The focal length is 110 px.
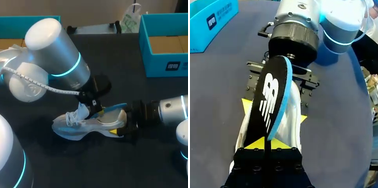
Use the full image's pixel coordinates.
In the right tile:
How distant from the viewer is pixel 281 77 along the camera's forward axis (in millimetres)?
94

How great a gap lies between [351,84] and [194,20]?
55.3 cm

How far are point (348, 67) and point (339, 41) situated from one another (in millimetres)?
184

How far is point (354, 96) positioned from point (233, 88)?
1.230 ft

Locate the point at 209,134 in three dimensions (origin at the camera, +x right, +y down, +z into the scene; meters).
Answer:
(-0.163, 0.093, 0.183)

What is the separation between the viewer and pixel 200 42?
9.38 inches

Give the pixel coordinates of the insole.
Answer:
[270, 96]

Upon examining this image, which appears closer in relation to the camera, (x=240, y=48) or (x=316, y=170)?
(x=316, y=170)

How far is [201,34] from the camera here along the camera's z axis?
0.229m

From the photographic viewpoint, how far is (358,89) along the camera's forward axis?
1.086 ft

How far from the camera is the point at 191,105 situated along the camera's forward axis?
0.645 ft

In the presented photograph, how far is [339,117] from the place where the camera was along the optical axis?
0.873ft

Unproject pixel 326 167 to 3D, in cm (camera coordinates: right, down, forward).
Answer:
(11.4, 17.7, 20.4)

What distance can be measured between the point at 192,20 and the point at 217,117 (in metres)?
0.291

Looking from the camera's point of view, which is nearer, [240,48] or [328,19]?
[328,19]

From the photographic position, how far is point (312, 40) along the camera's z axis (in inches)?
4.53

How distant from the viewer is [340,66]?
356 mm
